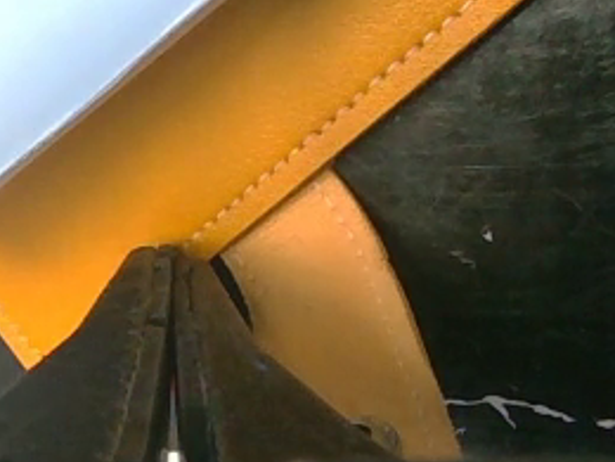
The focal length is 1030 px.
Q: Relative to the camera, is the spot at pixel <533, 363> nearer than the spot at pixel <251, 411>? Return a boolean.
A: False
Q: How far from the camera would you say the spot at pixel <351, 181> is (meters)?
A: 0.139 meters.
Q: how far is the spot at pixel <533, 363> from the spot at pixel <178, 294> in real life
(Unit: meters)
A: 0.047 meters.
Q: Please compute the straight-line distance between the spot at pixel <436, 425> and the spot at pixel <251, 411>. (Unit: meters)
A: 0.058 meters.
